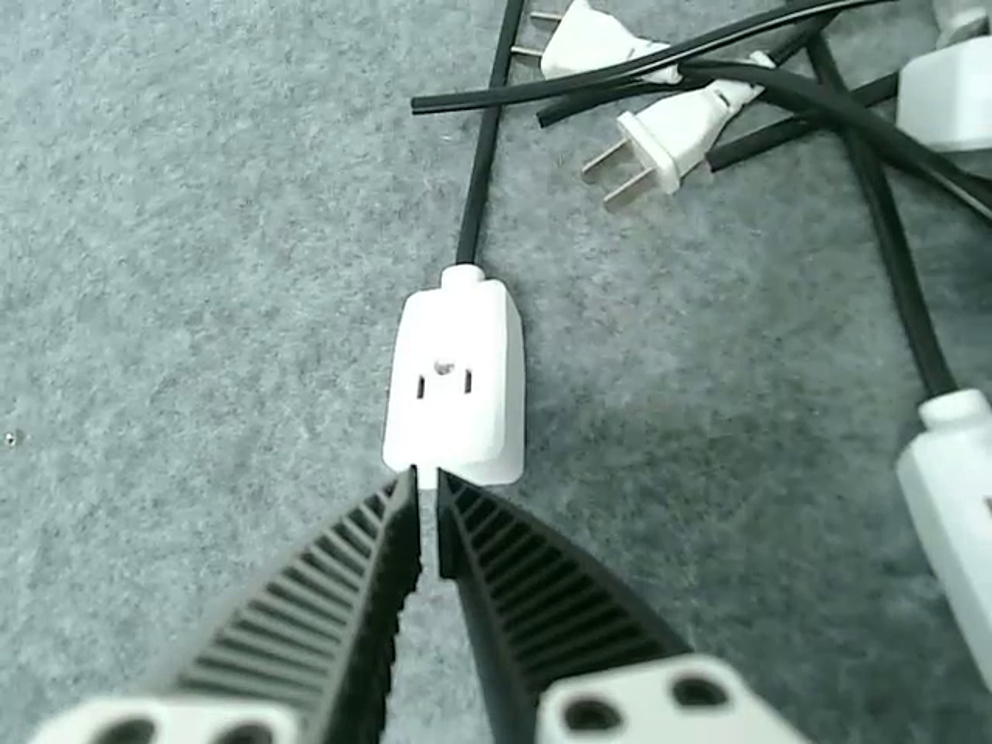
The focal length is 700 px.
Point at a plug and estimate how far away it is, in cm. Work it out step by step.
Location: (456, 386)
Opposite edges: (392, 376), (522, 378)
Size in pixels = √((522 − 392)² + (378 − 376)²) = 130 px
Actual size ≈ 3.2 cm
Depth = focal length × actual size / size in pixels = 700 × 3.2 / 130 = 17.2 cm
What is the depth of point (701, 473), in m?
0.16
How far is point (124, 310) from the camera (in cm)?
23.6
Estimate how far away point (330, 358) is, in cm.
20.4
